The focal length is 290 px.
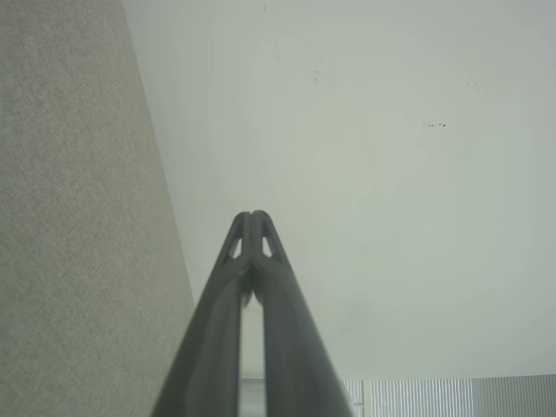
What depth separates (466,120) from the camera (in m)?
0.58

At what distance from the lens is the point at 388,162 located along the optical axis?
2.055 feet

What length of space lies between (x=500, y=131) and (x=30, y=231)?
0.77m

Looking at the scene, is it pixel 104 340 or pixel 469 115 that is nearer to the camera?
pixel 104 340

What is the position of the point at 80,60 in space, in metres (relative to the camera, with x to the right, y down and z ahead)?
(-0.144, -0.108, 0.194)

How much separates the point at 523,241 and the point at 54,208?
101.7cm

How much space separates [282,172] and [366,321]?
615 millimetres

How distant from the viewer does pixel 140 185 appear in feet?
0.95

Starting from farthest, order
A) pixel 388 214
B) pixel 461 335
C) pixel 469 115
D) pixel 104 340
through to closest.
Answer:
pixel 461 335
pixel 388 214
pixel 469 115
pixel 104 340

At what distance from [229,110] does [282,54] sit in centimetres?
14.0

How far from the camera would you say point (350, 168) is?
62.9 centimetres

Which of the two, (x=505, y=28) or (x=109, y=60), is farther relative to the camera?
(x=505, y=28)

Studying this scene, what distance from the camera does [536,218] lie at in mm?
735

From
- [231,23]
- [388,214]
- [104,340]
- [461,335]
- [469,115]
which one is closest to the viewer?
[104,340]

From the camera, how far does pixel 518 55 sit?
0.51m

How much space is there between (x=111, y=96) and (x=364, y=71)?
43.8cm

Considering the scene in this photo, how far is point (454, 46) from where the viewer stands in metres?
0.50

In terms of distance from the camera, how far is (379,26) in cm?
47.3

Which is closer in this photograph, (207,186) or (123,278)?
(123,278)

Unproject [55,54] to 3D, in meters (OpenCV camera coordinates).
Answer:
(-0.143, -0.100, 0.169)

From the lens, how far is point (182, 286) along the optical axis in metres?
0.42

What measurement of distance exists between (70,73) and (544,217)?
3.263ft

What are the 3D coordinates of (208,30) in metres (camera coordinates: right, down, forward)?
(-0.116, -0.301, 0.461)
